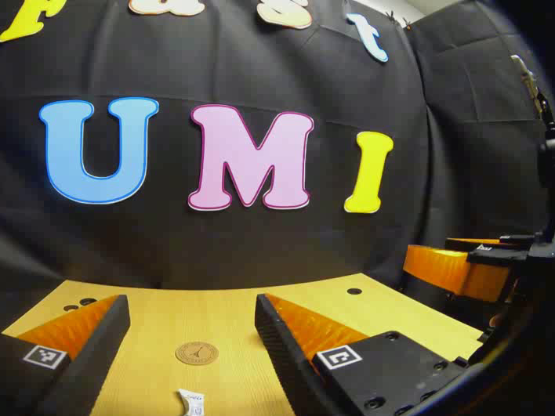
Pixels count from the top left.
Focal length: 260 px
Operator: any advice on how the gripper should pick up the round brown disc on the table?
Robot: it looks thin and flat, so grip it gently by its edges with the fingertips close to the table.
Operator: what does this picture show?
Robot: a robot gripper's view of a light wooden table with a round brown disc and a small white item on it, in front of a black backdrop with colorful letters.
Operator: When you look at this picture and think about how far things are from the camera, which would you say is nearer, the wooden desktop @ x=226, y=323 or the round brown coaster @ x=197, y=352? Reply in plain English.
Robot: Of the wooden desktop @ x=226, y=323 and the round brown coaster @ x=197, y=352, the lower depth value goes to the round brown coaster.
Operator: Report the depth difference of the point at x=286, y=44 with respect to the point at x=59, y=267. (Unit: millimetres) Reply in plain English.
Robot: The depth of the point at x=286, y=44 exceeds that of the point at x=59, y=267 by 138 mm.
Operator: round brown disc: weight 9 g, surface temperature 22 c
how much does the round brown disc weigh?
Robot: 9 g
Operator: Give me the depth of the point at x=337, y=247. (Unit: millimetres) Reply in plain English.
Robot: Looking through the camera, the point at x=337, y=247 is about 846 mm away.
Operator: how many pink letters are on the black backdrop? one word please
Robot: one
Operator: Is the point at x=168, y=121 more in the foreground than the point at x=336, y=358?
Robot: No.
